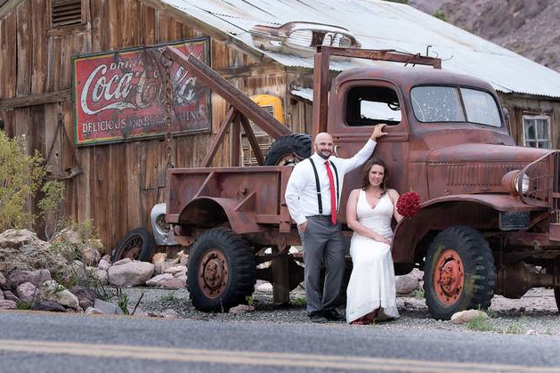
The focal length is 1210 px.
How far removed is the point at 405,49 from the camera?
83.4 feet

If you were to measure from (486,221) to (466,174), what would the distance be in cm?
59

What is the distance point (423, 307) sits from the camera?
1473 centimetres

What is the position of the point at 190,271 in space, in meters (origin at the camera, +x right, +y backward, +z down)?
(-1.07, -14.36, 1.02)

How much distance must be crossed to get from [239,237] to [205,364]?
8114mm

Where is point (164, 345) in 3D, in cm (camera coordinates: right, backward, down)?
(-66, -693, 91)

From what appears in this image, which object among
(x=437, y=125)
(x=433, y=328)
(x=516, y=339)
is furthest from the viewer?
(x=437, y=125)

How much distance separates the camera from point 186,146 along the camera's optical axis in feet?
76.1

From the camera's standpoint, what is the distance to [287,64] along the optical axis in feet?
68.6

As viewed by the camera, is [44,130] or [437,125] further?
[44,130]

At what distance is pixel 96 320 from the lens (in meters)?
9.76

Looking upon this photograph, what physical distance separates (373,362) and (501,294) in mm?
6965

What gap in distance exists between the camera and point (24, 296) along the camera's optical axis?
1354cm

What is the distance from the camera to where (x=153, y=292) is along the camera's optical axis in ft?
57.0

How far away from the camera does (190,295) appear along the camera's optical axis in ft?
47.4

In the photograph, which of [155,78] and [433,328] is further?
[155,78]

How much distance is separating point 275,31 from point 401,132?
358 inches

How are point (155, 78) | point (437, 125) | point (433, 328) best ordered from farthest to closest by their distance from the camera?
point (155, 78) > point (437, 125) > point (433, 328)

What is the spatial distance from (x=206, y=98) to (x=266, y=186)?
29.7ft

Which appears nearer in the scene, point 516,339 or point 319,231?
point 516,339

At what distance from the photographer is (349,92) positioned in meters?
13.6

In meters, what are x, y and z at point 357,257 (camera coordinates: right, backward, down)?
(0.78, -12.21, 0.72)

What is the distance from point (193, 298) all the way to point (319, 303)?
7.95 ft
